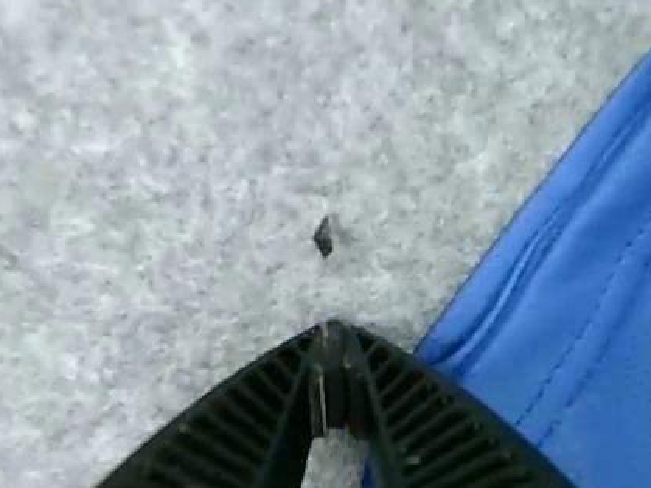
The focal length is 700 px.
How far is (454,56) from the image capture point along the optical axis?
0.136m

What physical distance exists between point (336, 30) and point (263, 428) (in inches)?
2.93

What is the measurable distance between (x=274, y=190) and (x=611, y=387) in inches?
3.34

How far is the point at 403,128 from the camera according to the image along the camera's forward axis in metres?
0.140

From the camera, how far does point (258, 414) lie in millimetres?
109

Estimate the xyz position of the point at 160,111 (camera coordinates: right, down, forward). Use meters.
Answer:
(-0.032, -0.026, 0.138)

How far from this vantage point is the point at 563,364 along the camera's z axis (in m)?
0.149

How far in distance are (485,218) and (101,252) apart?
7.8 cm

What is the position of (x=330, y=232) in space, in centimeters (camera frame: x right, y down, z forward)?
(0.1, -0.2, 14.5)

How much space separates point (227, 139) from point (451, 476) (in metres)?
0.078

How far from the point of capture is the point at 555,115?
0.139 metres

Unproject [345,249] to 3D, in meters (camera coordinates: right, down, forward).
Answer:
(0.004, 0.001, 0.145)

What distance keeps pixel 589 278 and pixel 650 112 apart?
0.117 ft

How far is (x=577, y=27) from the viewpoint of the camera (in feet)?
0.443

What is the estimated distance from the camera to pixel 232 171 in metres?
0.141

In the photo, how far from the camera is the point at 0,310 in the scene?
0.148 meters

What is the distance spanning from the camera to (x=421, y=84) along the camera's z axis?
13.7 centimetres

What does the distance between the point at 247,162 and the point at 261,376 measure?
0.149ft
